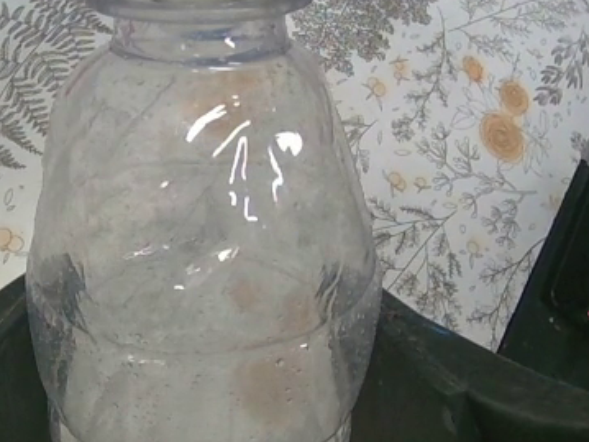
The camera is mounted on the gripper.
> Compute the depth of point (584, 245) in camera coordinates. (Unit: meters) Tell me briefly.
The distance from the camera to point (584, 245) is 0.482 m.
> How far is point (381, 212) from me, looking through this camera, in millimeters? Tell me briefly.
Looking through the camera, point (381, 212) is about 418 mm away.
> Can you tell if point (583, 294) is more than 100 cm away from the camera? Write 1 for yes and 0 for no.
0
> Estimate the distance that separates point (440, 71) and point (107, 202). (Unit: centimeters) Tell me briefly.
Point (440, 71) and point (107, 202) sit about 43.5 cm from each other.
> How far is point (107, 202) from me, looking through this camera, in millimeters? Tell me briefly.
Point (107, 202) is at a depth of 81 mm.
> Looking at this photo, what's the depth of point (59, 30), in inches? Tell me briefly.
The estimated depth of point (59, 30) from the camera is 14.0 in.
